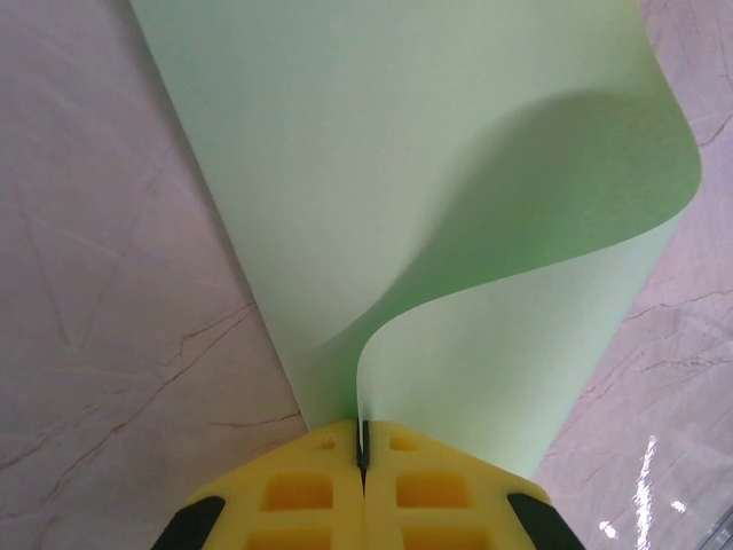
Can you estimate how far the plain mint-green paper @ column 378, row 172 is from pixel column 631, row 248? 9.1 centimeters
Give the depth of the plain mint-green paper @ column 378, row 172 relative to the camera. 7.9 centimeters
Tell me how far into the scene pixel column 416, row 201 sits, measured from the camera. 8.5 centimeters
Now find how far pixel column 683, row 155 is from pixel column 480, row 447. 10.1 centimeters
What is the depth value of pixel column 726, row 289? 17.3 centimeters
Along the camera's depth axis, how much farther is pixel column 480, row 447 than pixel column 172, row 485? 4.0 centimeters
